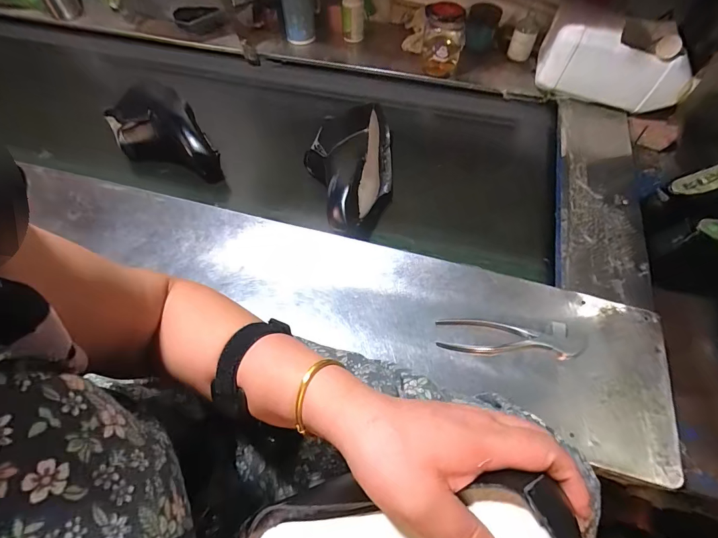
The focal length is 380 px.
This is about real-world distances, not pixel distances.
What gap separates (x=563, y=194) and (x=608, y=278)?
0.585 feet

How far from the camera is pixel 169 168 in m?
0.74

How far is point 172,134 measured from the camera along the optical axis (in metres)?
0.70

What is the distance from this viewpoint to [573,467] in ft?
0.69

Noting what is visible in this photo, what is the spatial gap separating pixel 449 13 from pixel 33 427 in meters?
0.92

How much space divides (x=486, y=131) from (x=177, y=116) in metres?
0.61

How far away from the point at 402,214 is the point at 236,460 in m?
0.46

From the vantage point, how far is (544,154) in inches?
28.69

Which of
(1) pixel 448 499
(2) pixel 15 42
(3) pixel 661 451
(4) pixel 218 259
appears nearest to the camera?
(1) pixel 448 499

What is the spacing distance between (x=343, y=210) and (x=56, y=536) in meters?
0.48

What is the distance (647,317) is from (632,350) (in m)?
0.06

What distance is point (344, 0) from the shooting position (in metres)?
0.87

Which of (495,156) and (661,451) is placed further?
(495,156)

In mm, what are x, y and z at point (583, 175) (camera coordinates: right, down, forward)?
(408, -169, 681)

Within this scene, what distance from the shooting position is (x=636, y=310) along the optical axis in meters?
0.53

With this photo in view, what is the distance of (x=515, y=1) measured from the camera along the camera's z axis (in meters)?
0.86

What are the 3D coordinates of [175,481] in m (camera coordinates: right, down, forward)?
(-0.114, 0.131, 0.232)

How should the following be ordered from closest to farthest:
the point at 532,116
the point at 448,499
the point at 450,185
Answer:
1. the point at 448,499
2. the point at 450,185
3. the point at 532,116

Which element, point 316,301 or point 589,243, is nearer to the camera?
point 316,301

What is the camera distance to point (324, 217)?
2.006 feet

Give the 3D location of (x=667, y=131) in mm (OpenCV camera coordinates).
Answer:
(632, -282, 770)

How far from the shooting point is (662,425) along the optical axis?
1.467 feet
